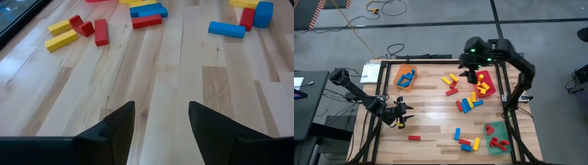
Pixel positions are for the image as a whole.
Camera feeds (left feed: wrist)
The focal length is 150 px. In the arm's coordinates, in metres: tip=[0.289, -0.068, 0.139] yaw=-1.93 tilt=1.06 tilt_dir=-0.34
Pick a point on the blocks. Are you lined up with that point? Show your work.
Blocks: pixel (147, 16)
Where the gripper would land if it went straight down: (160, 157)
Offset right in the picture ≈ -0.017 m
Offset up in the picture ≈ 0.324 m
Picture right, in the arm's axes = (cos(yaw), sin(yaw)) = (cos(-1.93), sin(-1.93)) = (-0.352, -0.936)
Picture up, in the arm's axes = (-sin(yaw), cos(yaw)) = (0.936, -0.352)
Move = offset right × picture right + offset up × picture up = -0.017 × (-0.352, -0.936) + 0.324 × (0.936, -0.352) = (0.309, -0.098) m
Goal = tip + move = (0.289, -0.068) + (0.309, -0.098) = (0.598, -0.166) m
Length of the move = √(0.309² + (-0.098)²) = 0.324 m
Lined up (within 0.02 m)? 0.324 ≥ 0.02, so no
